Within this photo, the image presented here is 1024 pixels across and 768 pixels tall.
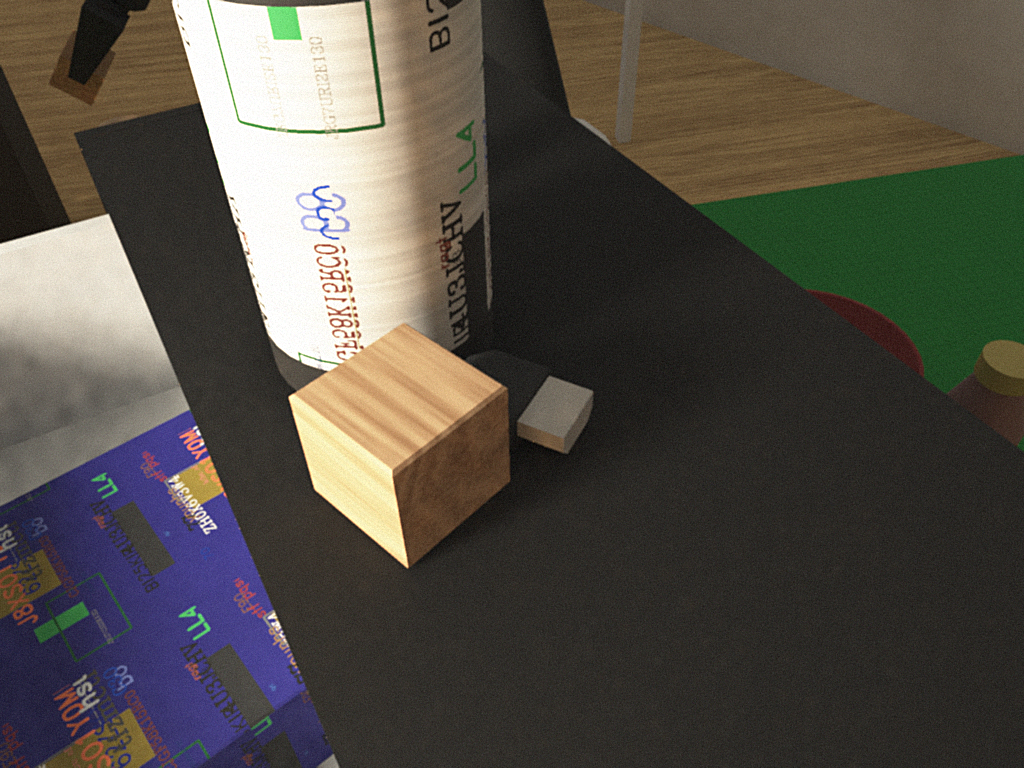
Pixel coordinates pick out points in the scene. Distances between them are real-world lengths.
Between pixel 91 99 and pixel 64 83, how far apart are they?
2.6cm

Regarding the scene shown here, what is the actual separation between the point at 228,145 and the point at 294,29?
0.038 m

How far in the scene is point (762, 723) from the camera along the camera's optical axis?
6.81 inches

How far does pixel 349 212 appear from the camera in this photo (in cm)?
19.2

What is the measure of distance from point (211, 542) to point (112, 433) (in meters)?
0.146

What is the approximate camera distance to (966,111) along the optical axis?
2.689m

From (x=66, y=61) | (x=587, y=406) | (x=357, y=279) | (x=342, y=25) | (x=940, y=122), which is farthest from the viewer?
(x=940, y=122)

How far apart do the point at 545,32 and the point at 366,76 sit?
43.7 cm

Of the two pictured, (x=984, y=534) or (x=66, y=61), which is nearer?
(x=984, y=534)

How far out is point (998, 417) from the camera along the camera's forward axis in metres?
0.454

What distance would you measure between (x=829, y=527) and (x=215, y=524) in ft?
0.702

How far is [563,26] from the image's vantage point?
11.186 feet

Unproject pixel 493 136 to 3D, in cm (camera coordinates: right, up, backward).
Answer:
(-0.8, 10.3, -35.1)

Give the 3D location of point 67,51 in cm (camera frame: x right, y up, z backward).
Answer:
(-41.1, 30.8, -77.9)

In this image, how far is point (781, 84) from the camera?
9.868 ft

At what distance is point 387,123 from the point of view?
0.180 metres

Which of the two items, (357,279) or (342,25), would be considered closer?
(342,25)

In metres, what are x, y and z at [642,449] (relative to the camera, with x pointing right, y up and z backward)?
(0.035, -0.018, -0.227)

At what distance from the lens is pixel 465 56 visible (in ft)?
0.612

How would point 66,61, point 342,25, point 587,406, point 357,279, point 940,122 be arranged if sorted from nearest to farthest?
point 342,25, point 357,279, point 587,406, point 66,61, point 940,122

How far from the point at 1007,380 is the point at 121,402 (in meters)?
0.457

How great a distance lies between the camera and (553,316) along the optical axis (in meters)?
0.267
